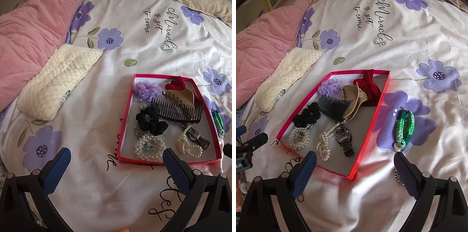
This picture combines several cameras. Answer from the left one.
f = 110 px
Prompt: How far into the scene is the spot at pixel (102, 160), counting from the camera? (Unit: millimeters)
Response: ~188 millimeters

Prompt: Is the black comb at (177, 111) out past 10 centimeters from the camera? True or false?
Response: true

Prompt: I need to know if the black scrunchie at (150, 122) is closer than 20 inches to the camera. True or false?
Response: true

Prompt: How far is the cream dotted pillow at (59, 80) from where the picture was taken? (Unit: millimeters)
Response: ~339 millimeters

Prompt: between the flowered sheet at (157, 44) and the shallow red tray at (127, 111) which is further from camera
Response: the flowered sheet

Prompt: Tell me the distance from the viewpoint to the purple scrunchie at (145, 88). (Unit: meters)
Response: ~0.290 meters

